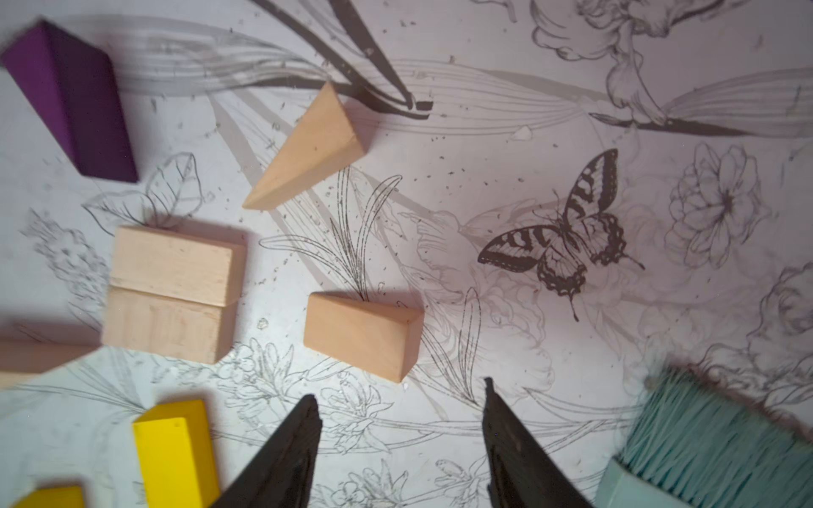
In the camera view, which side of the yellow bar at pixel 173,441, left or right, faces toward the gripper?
right
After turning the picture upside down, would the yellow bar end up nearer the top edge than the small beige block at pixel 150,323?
yes
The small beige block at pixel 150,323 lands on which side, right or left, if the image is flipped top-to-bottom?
left
